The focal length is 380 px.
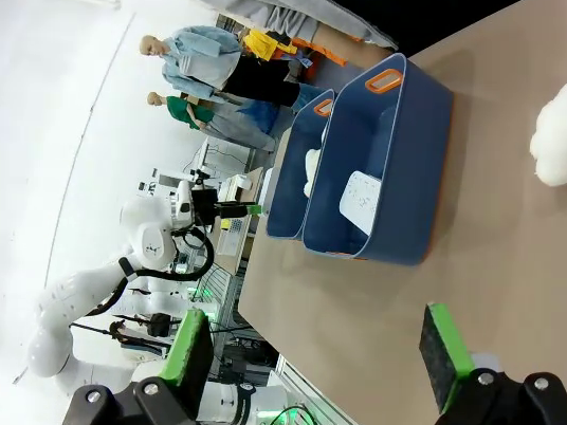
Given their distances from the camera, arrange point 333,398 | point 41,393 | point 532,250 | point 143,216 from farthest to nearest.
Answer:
point 41,393, point 143,216, point 333,398, point 532,250

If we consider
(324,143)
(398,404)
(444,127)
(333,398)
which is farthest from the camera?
(324,143)

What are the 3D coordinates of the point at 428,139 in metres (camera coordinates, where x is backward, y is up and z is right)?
(-0.453, 0.093, 0.182)

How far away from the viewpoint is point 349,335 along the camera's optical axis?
563 mm

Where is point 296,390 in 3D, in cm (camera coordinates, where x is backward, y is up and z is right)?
(-101.1, -50.5, 3.4)

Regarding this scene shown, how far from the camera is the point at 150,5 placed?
4167 millimetres

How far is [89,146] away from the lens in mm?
4178

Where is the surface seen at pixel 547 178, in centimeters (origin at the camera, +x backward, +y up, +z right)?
(-28.4, 3.1, 23.3)

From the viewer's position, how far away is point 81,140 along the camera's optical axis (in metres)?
4.125

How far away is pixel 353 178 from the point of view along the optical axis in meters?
0.562

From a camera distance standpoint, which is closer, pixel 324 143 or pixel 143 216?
pixel 324 143

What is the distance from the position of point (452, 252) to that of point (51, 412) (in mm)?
4373

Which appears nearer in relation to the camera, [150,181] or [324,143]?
[324,143]

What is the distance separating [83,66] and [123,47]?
0.561 metres

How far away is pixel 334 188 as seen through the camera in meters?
0.615

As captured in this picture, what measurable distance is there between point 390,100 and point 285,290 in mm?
468

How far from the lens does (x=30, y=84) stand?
380.1 cm

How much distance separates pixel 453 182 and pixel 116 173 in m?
4.513

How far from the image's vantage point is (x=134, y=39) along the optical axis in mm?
4289

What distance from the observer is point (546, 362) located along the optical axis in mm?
261

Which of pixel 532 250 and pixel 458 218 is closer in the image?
pixel 532 250

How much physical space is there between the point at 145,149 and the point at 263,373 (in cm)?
319.2

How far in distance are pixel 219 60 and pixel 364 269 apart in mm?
2446
